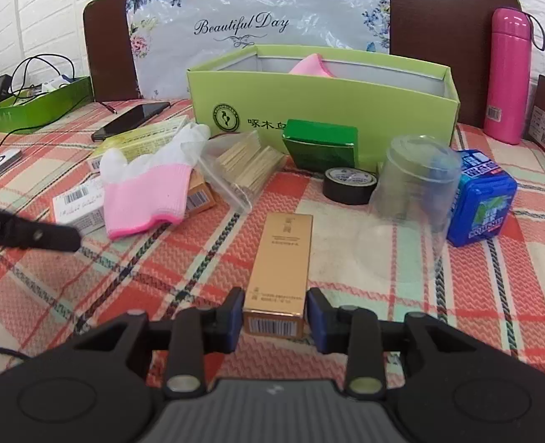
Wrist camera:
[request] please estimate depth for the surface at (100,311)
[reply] About 16.8 cm.
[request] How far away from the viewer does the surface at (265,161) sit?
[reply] 28.2 cm or so.
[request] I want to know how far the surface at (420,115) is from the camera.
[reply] Roughly 22.7 cm.
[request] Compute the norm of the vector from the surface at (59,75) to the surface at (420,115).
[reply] ~87.7 cm
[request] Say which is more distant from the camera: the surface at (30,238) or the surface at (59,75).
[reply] The surface at (59,75) lies farther out.
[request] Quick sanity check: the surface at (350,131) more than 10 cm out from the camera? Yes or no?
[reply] yes
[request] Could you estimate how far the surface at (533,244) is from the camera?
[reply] Looks like 19.6 cm.
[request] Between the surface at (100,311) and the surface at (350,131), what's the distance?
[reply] I'd say 22.1 cm.
